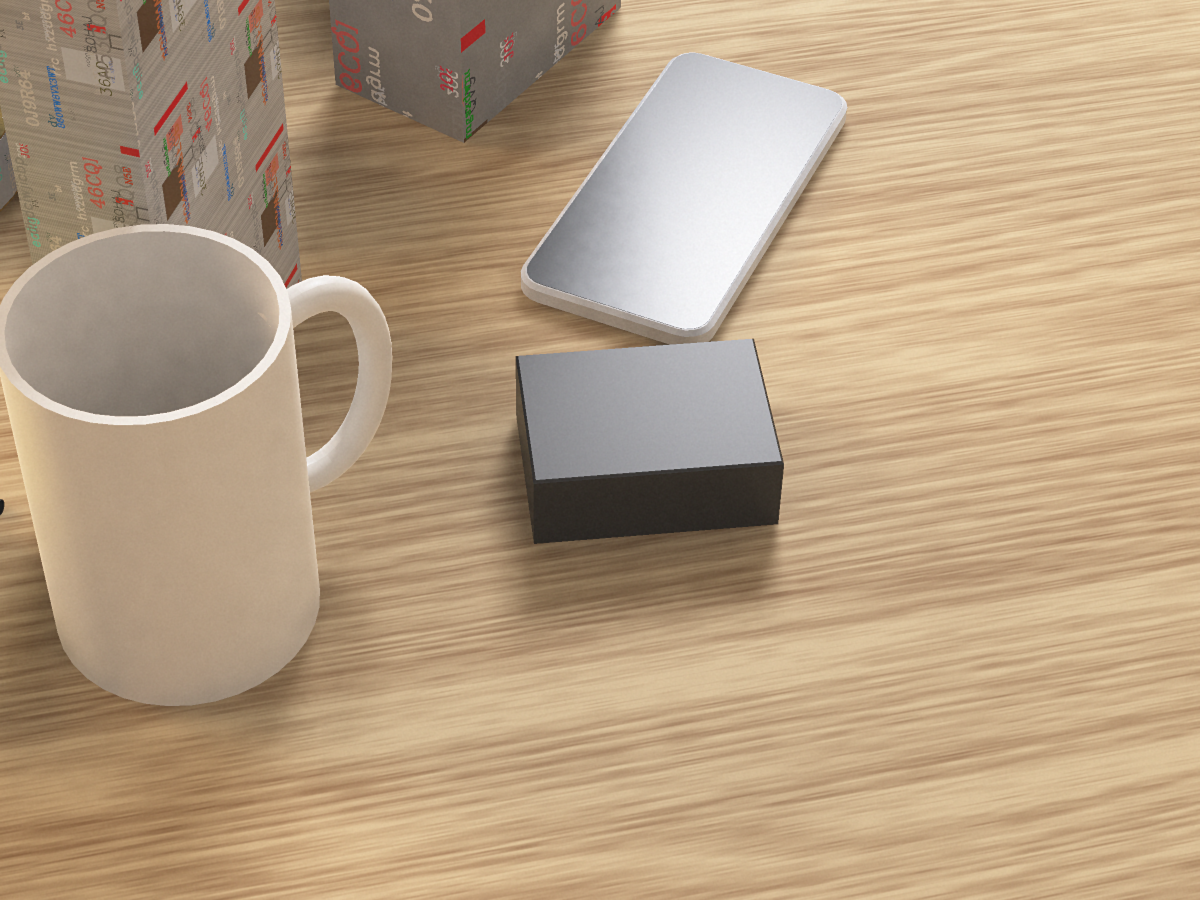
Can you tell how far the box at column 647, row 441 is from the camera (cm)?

73.5

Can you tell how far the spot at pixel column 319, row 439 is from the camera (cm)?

77.3

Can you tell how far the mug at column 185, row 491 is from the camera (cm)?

63.7

